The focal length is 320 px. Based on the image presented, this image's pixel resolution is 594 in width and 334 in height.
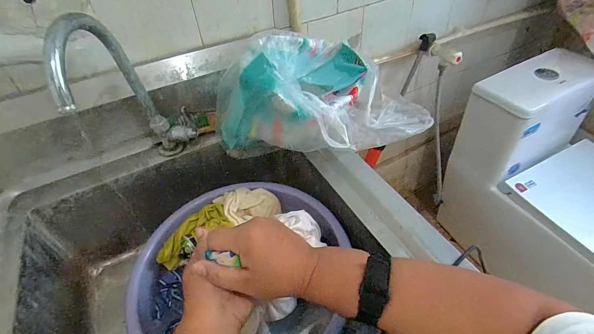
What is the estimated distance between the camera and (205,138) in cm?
57.4

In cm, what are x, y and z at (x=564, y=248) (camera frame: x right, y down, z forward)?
(67.9, 20.8, 80.1)

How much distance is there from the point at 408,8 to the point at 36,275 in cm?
89.2

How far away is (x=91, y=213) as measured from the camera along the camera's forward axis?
0.546 meters

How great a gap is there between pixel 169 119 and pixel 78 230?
0.250 m

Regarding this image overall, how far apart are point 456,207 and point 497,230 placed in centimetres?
14.4

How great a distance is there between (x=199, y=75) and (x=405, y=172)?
0.941m

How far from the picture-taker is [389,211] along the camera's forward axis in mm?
446

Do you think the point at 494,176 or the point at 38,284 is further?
the point at 494,176

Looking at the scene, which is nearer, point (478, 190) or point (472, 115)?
point (472, 115)

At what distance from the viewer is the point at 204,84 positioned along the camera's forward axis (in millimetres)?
573

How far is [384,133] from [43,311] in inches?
22.80

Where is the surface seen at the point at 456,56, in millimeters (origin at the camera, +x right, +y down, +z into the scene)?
(384, -265, 759)

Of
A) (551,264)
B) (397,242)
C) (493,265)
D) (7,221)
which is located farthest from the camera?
(493,265)

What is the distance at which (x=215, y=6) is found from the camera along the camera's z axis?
56.4 centimetres

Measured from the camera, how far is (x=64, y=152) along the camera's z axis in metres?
0.537

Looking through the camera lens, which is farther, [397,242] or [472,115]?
[472,115]

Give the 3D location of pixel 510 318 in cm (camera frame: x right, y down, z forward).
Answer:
(18.9, 13.3, 27.9)

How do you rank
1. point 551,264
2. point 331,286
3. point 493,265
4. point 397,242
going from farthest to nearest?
point 493,265, point 551,264, point 397,242, point 331,286

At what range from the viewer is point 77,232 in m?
0.554

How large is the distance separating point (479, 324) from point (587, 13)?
34.61 inches

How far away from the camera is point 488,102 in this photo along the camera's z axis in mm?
809

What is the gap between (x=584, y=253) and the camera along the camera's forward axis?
768 mm
